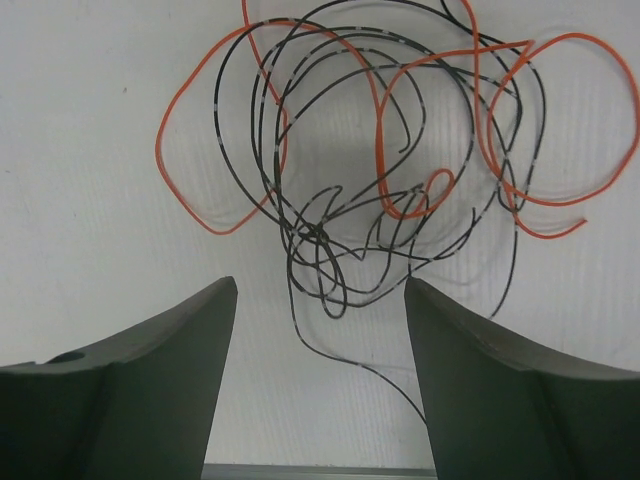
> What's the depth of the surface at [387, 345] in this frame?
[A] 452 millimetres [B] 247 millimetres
[B] 247 millimetres
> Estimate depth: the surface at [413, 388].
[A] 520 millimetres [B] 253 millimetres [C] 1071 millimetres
[B] 253 millimetres
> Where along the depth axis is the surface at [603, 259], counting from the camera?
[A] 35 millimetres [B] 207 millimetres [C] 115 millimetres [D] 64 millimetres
[B] 207 millimetres
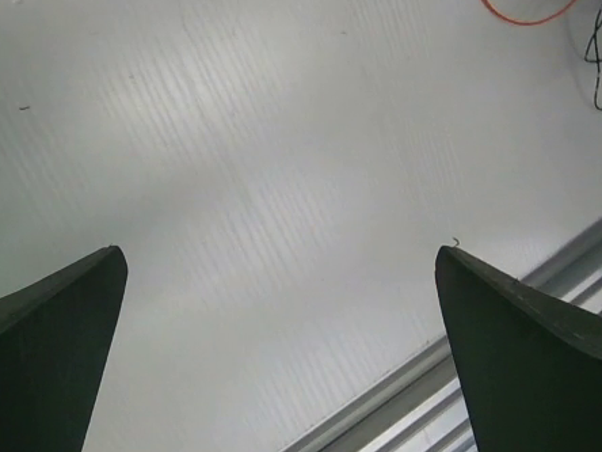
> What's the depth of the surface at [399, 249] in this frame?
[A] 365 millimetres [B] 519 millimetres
[A] 365 millimetres
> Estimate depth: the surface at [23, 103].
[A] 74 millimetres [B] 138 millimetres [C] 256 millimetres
[C] 256 millimetres
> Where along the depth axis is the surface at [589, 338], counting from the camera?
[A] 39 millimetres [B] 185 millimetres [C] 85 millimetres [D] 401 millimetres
[C] 85 millimetres
